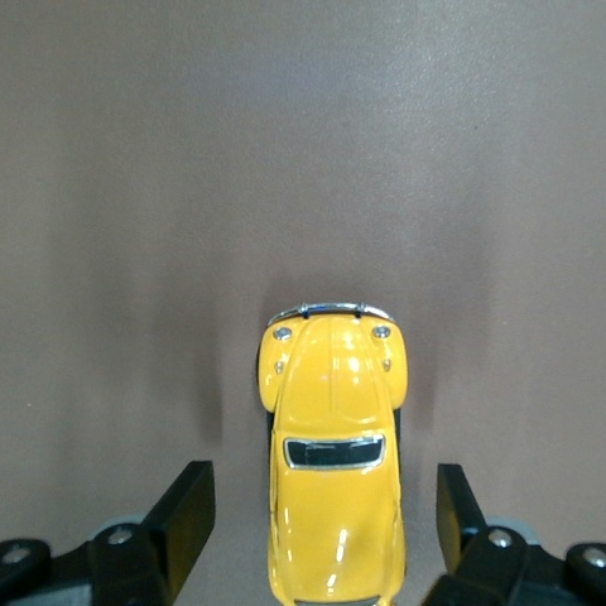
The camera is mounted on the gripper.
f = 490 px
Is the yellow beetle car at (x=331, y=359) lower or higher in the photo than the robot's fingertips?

higher

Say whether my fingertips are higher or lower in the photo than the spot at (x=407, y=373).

lower

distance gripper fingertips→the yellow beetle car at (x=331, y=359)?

~4.7 cm

